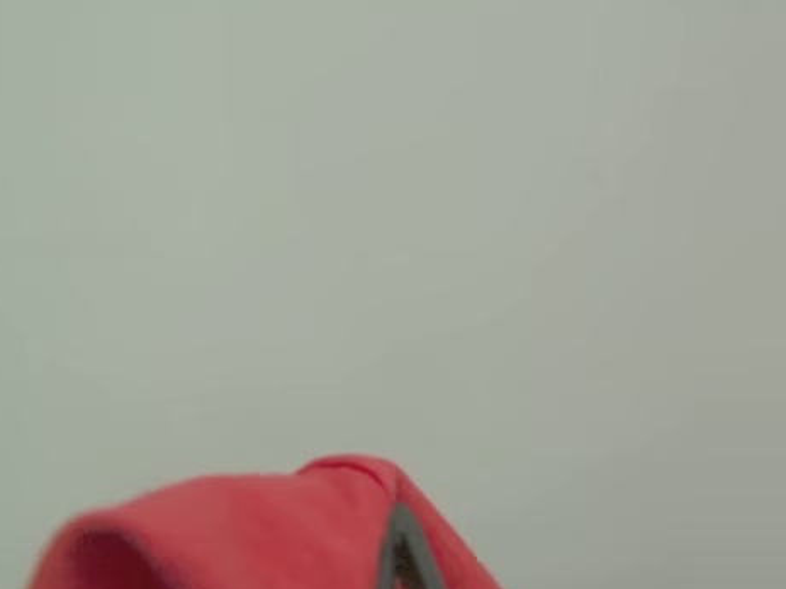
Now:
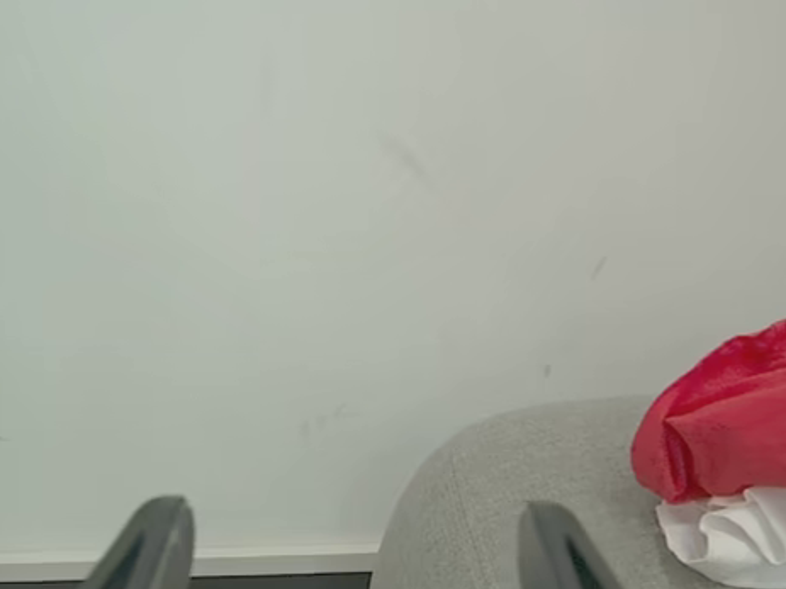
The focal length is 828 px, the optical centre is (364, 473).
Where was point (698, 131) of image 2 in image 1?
[487, 485]
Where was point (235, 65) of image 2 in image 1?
[11, 434]
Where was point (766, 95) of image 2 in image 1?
[549, 451]
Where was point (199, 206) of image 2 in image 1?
out of view
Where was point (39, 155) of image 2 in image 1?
out of view
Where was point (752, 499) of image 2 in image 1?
out of view
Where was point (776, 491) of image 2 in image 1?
out of view
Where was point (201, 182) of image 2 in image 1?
out of view
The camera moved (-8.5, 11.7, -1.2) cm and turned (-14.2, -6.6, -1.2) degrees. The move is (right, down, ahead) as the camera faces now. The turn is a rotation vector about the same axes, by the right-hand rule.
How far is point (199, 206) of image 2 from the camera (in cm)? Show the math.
In image 1: out of view, so can't triangulate
Depth ≈ 63.9 cm
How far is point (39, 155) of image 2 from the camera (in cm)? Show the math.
In image 1: out of view, so can't triangulate
Depth ≈ 61.3 cm
